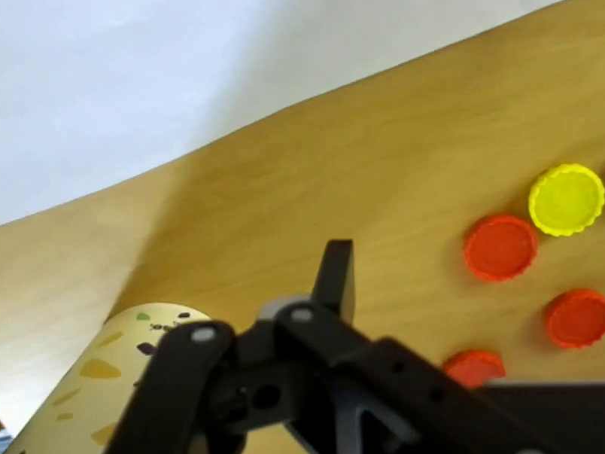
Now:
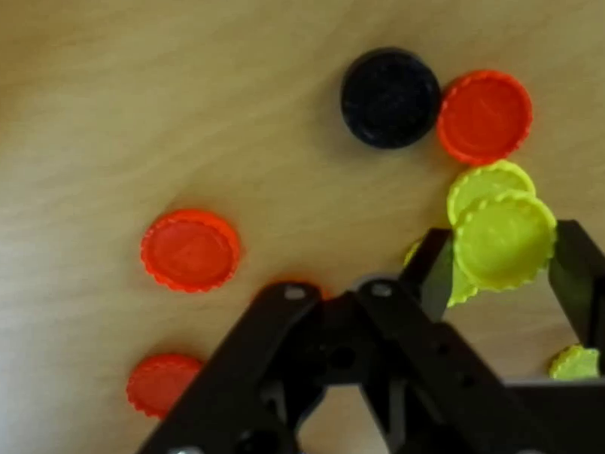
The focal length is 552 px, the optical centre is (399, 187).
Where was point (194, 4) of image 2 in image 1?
[566, 83]
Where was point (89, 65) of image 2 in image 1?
[484, 128]
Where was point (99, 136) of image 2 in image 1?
[475, 178]
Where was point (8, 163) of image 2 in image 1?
[408, 199]
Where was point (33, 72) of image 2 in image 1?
[446, 134]
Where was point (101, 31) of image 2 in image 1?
[500, 104]
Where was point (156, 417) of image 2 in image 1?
hidden
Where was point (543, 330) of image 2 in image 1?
out of view
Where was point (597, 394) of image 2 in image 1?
on the gripper
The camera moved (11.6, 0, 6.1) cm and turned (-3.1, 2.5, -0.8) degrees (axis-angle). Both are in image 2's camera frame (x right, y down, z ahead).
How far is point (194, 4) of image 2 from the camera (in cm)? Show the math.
In image 1: (566, 83)
Lens distortion: small
Without the rotation = (566, 83) rotated by (3.1, -2.5, 0.8) degrees = (543, 55)
Shift in x = 543 - 194 = 349 px
Pixels from centre = 543 - 399 = 144 px
Depth = (focal length · move right - pixels from centre · move ahead) / shift = (552 · 11.6 - 144 · 6.1) / 349 = (6403.2 - 878.4) / 349 = 5524.8 / 349 = 15.8 cm
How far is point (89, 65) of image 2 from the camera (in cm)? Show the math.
In image 1: (484, 128)
Lens distortion: small
Without the rotation = (484, 128) rotated by (3.1, -2.5, 0.8) degrees = (461, 99)
Shift in x = 461 - 89 = 372 px
Pixels from centre = 461 - 399 = 62 px
Depth = (focal length · move right - pixels from centre · move ahead) / shift = (552 · 11.6 - 62 · 6.1) / 372 = (6403.2 - 378.2) / 372 = 6025 / 372 = 16.2 cm
